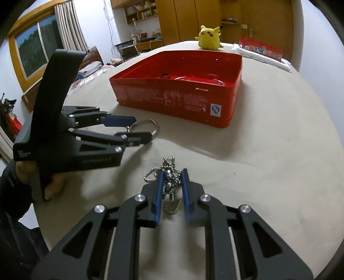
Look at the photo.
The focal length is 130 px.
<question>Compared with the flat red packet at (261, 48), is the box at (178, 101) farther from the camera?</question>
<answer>no</answer>
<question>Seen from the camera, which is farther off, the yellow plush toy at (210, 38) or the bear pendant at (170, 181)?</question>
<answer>the yellow plush toy</answer>
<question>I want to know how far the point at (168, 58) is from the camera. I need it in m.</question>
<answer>roughly 0.361 m</answer>
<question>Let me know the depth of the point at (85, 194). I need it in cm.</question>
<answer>roughly 14.0 cm</answer>
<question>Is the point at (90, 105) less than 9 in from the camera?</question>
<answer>no</answer>
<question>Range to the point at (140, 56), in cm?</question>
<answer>roughly 65.0 cm</answer>
